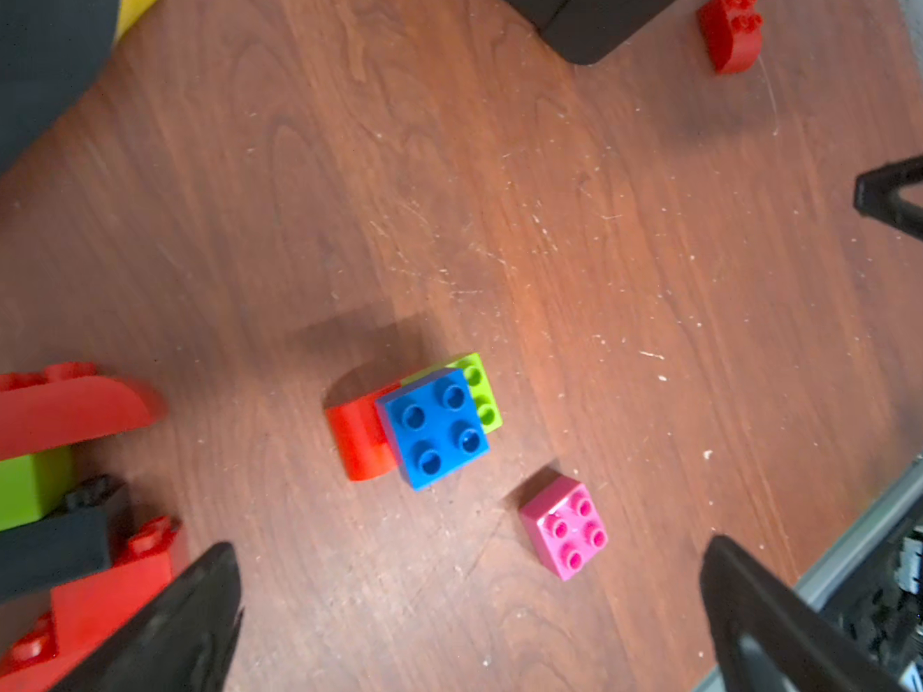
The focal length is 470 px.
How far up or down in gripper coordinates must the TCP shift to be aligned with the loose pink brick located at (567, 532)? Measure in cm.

11.2 down

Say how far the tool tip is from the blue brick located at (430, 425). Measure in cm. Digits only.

7.5

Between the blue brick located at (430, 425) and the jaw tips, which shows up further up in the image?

the blue brick located at (430, 425)

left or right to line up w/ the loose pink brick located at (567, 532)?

right

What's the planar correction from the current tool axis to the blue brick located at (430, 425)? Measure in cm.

1.6 left / 3.0 down

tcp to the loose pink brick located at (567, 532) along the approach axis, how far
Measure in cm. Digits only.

9.0

